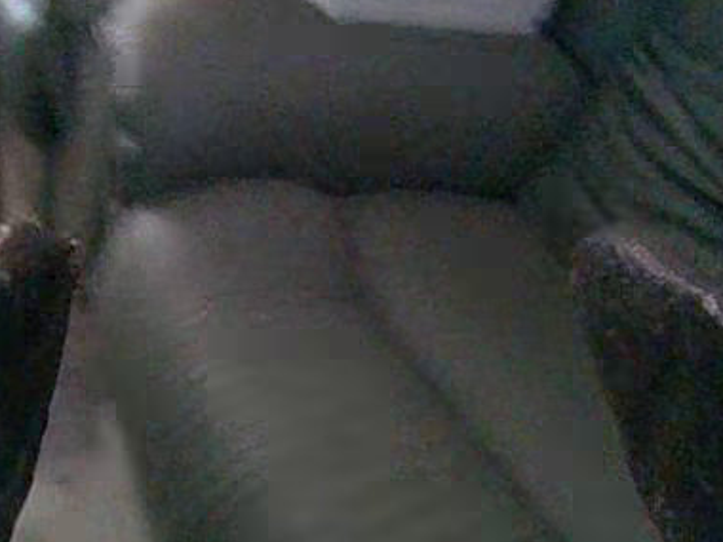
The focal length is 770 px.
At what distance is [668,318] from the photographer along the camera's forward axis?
84 mm

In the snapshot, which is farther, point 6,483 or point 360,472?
point 360,472

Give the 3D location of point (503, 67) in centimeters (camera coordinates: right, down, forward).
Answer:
(15.9, -23.1, 88.3)

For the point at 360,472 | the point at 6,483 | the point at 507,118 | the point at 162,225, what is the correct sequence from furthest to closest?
the point at 507,118 → the point at 162,225 → the point at 360,472 → the point at 6,483

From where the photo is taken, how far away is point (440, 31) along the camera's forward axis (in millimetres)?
860

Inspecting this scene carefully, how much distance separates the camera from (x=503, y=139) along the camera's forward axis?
888mm

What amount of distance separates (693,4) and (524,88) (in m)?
0.187

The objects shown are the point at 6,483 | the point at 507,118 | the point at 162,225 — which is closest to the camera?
the point at 6,483

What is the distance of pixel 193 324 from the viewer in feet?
1.986

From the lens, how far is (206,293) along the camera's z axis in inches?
24.47

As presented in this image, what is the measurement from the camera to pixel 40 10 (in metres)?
0.900

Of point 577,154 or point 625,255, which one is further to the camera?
point 577,154

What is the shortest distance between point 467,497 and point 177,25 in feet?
1.620

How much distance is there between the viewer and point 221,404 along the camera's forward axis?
0.559 meters

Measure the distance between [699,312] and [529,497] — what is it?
53.2 cm

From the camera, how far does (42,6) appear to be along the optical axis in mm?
884

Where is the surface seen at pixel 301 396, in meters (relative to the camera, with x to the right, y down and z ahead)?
(-0.044, 0.090, 0.564)

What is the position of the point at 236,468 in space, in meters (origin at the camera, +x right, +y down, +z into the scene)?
(-0.086, 0.134, 0.530)

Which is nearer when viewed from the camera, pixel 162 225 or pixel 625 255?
pixel 625 255

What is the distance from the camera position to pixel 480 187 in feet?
2.975

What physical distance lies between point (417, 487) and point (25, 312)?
0.481 metres

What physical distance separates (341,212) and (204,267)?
0.601 feet

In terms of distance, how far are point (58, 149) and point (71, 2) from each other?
244mm
